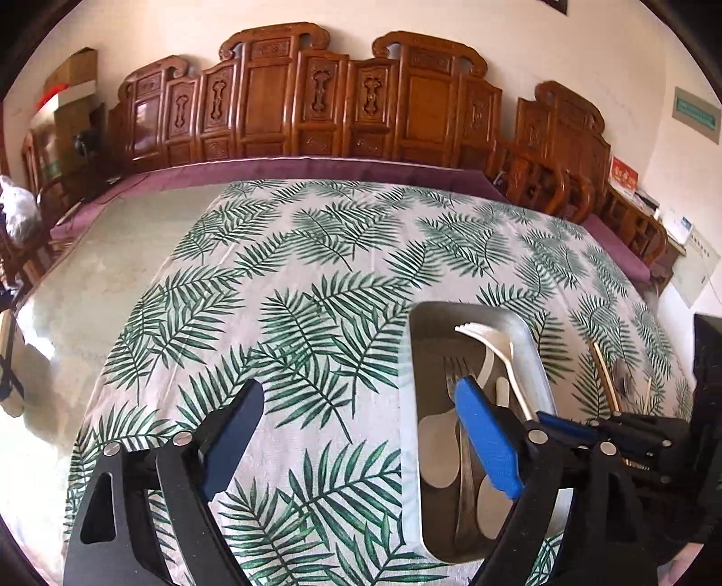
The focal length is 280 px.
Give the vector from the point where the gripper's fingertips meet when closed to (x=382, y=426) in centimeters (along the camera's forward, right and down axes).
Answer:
(8.2, 1.8, 6.4)

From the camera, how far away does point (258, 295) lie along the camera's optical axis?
0.305 meters

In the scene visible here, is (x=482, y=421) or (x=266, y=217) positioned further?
(x=266, y=217)

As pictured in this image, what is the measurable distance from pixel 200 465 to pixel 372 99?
50.33 inches

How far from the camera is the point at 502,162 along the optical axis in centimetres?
96.4

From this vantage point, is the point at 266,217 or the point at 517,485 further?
the point at 266,217

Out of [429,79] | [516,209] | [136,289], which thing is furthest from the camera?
[429,79]

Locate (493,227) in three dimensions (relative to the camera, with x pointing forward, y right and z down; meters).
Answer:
(0.482, 0.260, -0.154)

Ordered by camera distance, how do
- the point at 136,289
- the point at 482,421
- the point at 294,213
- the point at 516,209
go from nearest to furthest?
the point at 482,421, the point at 136,289, the point at 294,213, the point at 516,209

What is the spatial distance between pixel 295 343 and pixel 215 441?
192mm

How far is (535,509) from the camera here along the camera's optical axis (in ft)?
0.144

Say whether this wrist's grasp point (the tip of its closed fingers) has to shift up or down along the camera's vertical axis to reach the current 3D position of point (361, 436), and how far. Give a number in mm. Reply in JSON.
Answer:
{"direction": "down", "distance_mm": 69}

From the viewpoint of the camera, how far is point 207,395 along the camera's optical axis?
0.696ft

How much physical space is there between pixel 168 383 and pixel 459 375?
28.0 cm

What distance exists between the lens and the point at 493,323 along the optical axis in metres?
0.250

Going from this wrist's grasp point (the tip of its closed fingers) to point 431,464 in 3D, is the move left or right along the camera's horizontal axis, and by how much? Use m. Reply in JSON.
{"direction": "right", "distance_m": 0.049}

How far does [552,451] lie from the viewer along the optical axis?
6.3 centimetres

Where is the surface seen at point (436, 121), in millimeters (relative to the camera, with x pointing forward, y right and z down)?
(979, 329, -810)

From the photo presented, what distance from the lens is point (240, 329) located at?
0.268m

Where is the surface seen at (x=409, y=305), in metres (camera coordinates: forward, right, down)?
(0.313, 0.056, -0.002)

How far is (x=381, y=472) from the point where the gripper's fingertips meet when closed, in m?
0.108

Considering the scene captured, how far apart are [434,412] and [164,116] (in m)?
1.630

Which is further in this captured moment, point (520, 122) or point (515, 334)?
point (520, 122)

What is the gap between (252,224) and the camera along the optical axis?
41.3cm

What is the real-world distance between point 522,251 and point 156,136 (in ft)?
5.361

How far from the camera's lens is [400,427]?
21.4 cm

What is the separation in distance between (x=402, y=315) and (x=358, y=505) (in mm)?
197
